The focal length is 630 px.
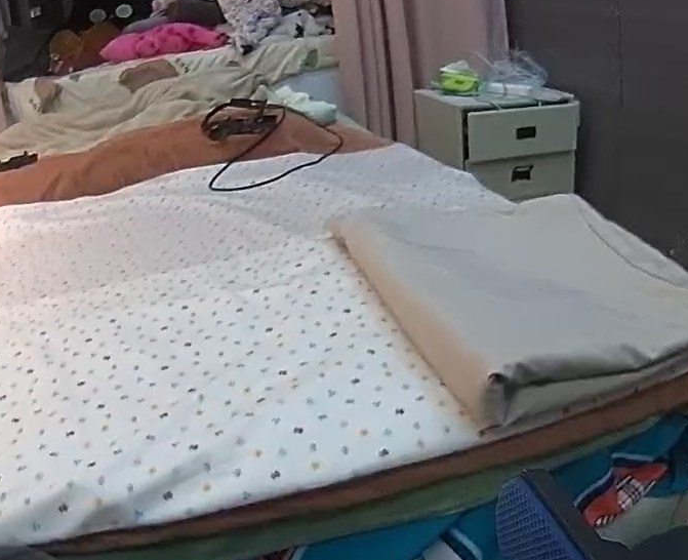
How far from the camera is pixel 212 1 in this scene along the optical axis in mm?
2189

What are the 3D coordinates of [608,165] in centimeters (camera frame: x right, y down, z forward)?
(87.0, -36.3, 195.3)

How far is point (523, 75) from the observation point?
7.163 feet

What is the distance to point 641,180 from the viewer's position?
1831 millimetres

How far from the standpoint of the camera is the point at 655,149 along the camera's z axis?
5.716 ft

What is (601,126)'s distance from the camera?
6.374ft

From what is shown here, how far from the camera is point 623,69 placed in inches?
70.17

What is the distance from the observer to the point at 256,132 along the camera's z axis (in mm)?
1443

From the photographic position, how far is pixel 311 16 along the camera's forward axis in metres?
2.356

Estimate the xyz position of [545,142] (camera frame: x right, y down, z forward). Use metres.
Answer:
(0.689, -0.454, 2.064)

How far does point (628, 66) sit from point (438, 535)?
69.27 inches

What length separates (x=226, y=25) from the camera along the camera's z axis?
7.155 ft

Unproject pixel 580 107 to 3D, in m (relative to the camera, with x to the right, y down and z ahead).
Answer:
(0.812, -0.568, 2.017)
